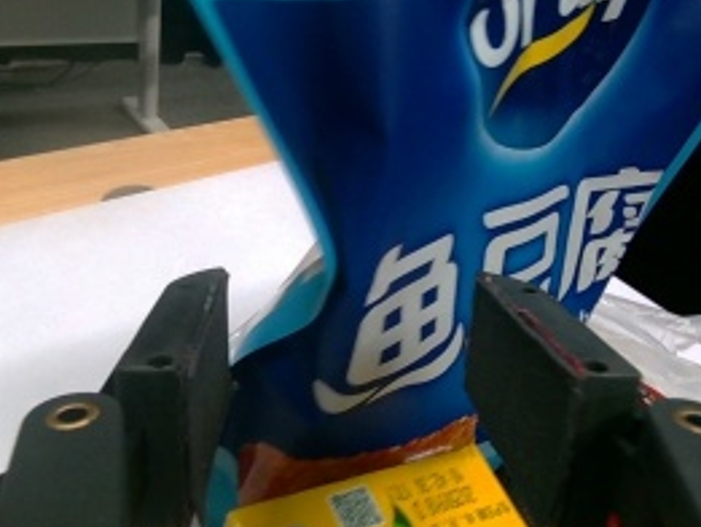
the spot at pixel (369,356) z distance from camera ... 12 cm.
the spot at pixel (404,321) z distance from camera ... 12 cm.
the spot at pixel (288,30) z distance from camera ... 8 cm.
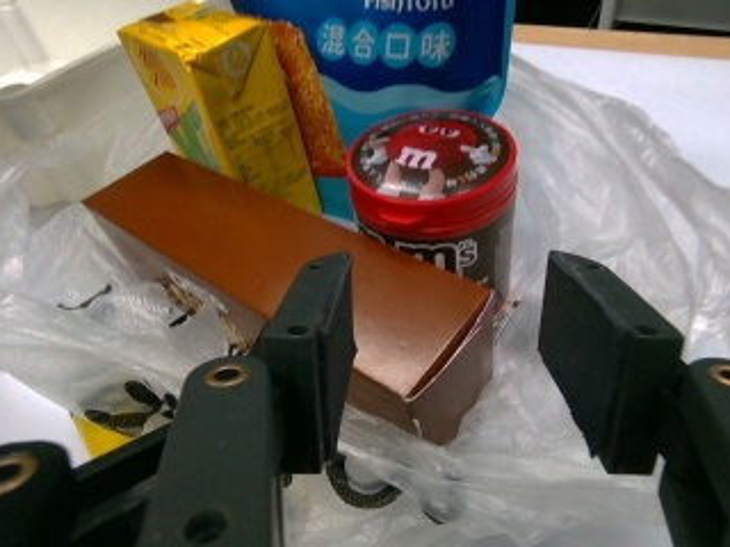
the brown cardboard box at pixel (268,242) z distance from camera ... 19 cm.
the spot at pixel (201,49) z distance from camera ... 20 cm.
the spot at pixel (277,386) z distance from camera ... 8 cm.
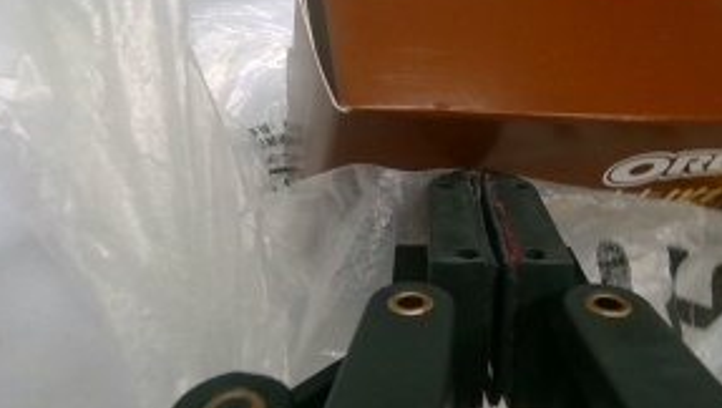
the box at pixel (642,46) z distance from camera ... 10 cm.
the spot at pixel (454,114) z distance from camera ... 8 cm.
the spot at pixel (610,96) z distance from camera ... 9 cm.
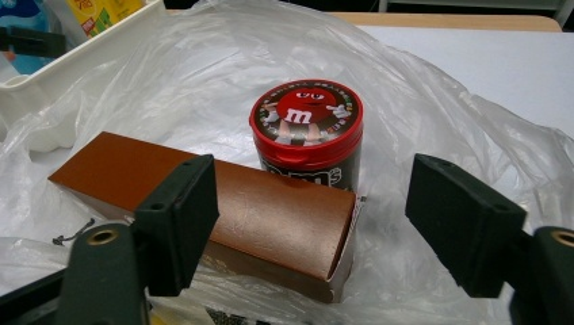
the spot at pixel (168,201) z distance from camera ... 7 cm.
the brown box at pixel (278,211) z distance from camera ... 14 cm.
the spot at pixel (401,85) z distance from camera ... 19 cm.
